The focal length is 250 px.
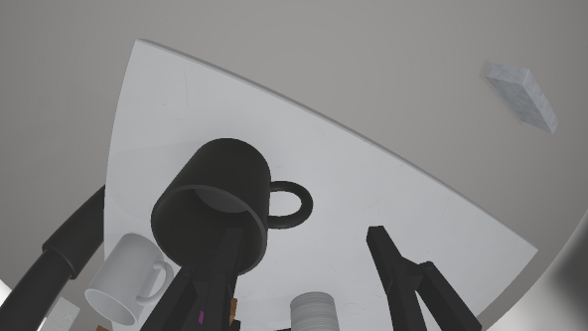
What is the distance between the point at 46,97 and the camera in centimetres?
97.9

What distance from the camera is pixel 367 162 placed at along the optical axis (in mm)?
254

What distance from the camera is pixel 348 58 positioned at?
1056 millimetres

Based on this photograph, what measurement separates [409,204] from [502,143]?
63.52 inches

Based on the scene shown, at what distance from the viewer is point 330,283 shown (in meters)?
0.33

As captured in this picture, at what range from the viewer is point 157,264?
26.7cm

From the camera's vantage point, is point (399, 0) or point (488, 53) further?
point (488, 53)

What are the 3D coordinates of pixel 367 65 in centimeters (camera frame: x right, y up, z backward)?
(34.7, 46.6, -107.1)

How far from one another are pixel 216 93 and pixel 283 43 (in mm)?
928

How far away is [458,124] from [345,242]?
1.31 m

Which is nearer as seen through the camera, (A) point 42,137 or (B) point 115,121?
(B) point 115,121

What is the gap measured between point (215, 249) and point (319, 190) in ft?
0.40

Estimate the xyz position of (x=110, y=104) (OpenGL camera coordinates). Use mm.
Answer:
(-972, 324, -1058)

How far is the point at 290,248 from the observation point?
29.6cm

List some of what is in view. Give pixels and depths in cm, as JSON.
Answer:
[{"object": "mug", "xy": [211, 213], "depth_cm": 25.3}]

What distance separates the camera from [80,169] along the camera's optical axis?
119.0 centimetres

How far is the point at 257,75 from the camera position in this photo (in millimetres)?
1068

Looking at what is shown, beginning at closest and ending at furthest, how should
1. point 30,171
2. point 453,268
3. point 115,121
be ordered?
point 115,121, point 453,268, point 30,171
